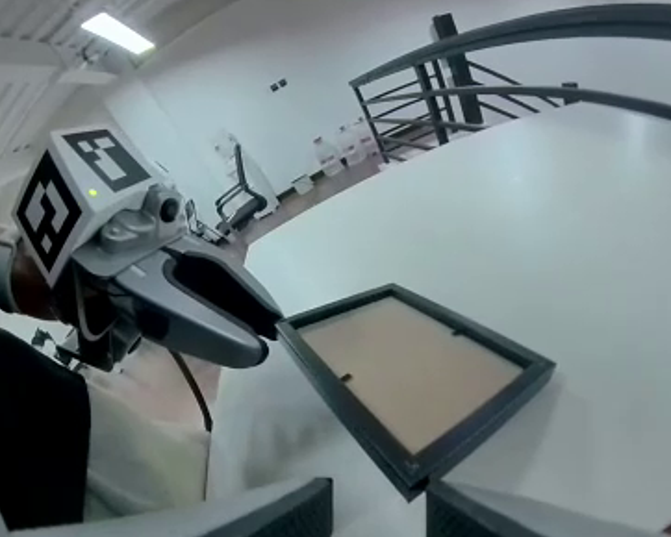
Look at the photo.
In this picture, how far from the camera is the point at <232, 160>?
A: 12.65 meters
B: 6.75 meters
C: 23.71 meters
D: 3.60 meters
D
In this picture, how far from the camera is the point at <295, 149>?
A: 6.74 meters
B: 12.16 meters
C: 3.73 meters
C
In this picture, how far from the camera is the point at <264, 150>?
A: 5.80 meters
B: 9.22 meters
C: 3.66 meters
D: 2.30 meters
C
